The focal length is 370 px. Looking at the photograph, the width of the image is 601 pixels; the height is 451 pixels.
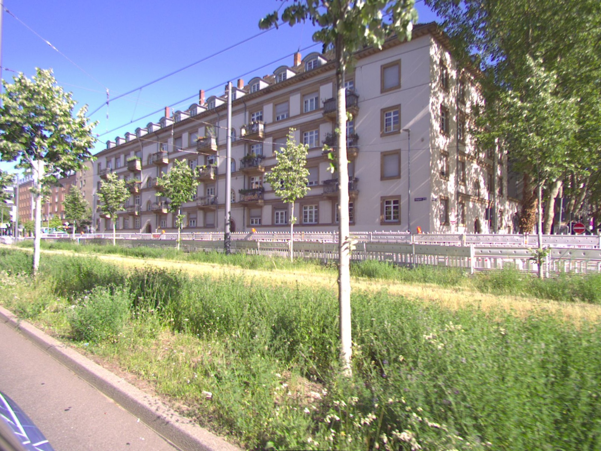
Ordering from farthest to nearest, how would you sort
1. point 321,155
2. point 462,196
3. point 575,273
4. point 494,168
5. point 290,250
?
point 494,168 > point 321,155 > point 462,196 > point 290,250 > point 575,273

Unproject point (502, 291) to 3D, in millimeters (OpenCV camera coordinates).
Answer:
(5199, 1657, 9537)

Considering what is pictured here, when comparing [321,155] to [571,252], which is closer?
[571,252]

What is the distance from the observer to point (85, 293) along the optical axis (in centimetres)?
906

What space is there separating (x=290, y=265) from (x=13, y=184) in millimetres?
13633

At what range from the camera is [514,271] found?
978cm

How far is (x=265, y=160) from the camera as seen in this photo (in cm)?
3598

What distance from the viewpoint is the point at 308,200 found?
31.9m

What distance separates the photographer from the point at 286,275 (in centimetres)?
1437

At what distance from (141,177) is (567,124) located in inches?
2096

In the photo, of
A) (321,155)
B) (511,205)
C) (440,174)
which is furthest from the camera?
(511,205)

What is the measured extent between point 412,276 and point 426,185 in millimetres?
14770

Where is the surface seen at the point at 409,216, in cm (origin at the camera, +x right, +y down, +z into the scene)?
(745, -59, 2542)

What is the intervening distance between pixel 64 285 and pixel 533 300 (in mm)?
11673

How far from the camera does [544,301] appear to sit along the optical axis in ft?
26.5

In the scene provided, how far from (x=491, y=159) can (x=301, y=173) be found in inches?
982

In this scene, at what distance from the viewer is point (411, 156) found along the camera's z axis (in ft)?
84.0

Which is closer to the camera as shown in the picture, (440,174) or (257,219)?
(440,174)

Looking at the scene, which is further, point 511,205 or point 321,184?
point 511,205

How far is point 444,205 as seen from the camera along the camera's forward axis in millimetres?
26990

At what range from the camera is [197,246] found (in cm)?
2396

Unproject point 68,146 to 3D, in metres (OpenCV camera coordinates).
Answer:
(-6.46, -2.13, 10.55)

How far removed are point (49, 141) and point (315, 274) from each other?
895 centimetres
